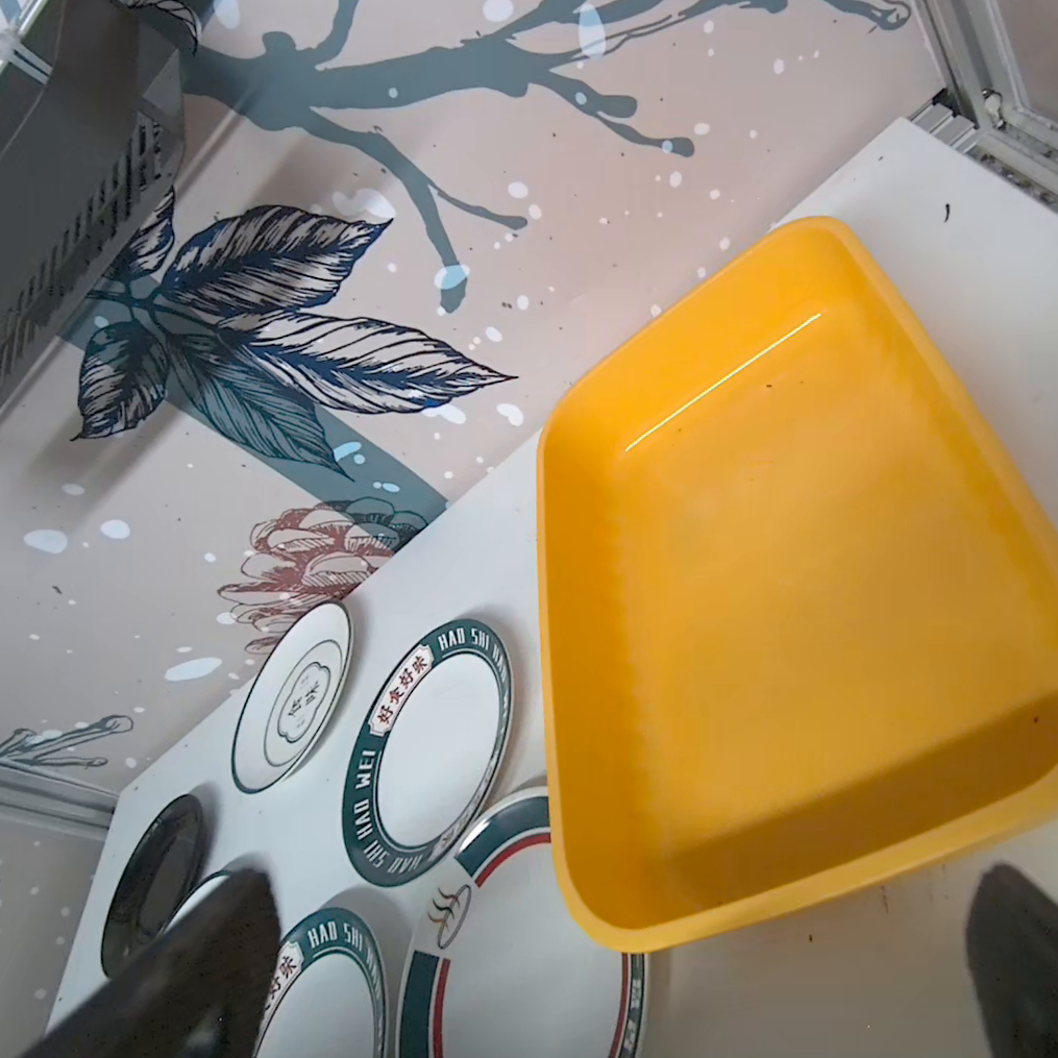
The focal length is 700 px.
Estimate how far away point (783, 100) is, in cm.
54.3
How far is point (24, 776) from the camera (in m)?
0.84
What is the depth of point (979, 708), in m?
0.31
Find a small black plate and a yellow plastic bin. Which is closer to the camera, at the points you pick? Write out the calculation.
Small black plate: at (165, 863), depth ≈ 68.4 cm
Yellow plastic bin: at (832, 663), depth ≈ 36.1 cm
Comparison: 36.1 < 68.4
Answer: yellow plastic bin
